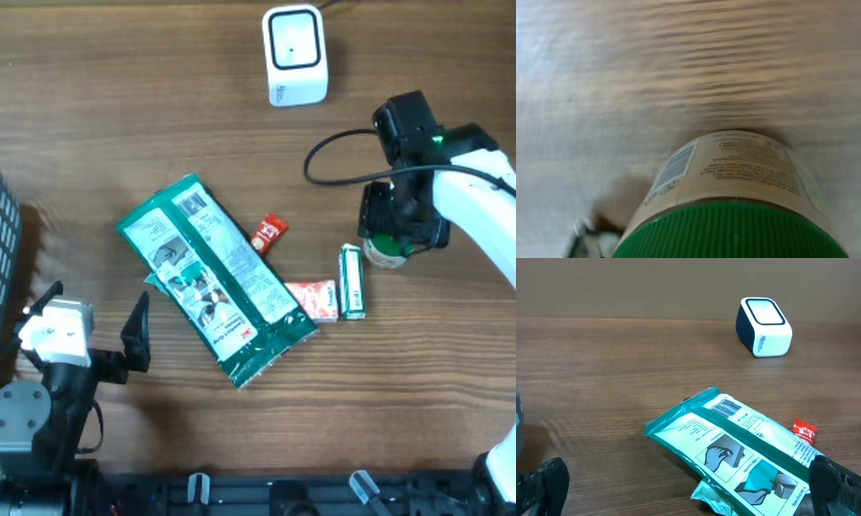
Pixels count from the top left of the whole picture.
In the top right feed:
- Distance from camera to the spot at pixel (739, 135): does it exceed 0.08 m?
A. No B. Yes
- B
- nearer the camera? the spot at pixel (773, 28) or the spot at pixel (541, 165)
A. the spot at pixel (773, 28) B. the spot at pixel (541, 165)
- A
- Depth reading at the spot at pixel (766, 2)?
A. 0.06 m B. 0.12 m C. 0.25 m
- B
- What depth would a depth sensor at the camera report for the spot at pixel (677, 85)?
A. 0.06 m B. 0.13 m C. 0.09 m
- B
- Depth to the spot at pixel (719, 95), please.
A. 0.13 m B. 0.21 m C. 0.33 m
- A
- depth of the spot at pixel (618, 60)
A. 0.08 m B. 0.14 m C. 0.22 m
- B
